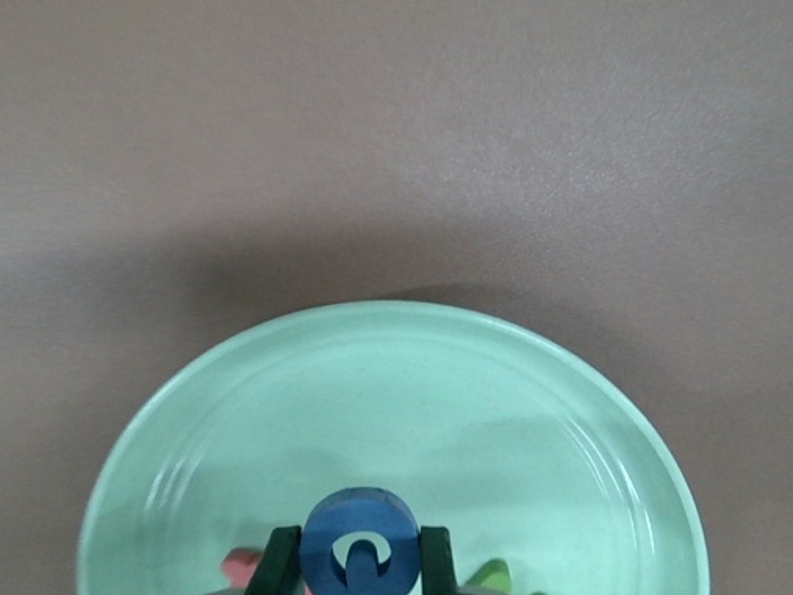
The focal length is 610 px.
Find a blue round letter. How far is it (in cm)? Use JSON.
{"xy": [358, 550], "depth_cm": 14.8}
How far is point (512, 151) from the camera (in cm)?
18.8
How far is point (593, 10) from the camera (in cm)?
18.0
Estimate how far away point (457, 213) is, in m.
0.192
